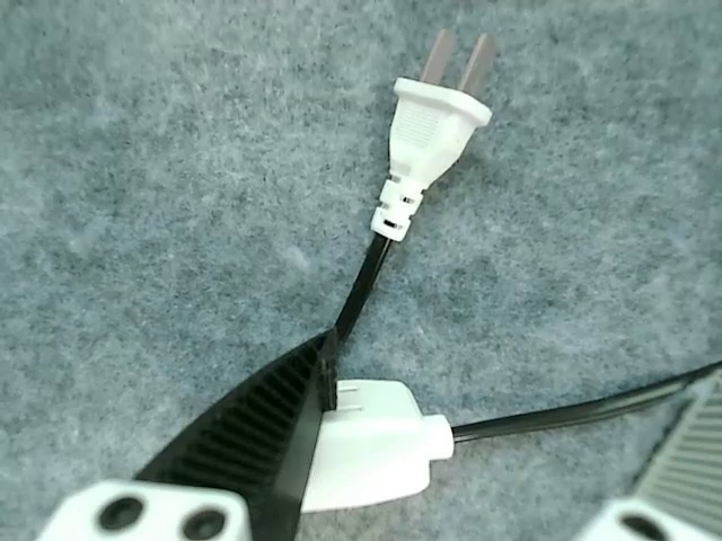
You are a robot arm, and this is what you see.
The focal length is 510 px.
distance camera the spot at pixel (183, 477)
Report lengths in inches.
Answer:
3.1 inches
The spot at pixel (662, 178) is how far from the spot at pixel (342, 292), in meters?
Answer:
0.088 meters
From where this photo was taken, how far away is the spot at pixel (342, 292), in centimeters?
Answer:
13.9 centimeters
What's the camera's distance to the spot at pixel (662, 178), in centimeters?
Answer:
13.2 centimeters
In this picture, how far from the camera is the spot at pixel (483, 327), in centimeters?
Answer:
13.7 centimeters
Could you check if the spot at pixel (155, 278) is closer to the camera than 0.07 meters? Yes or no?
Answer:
no
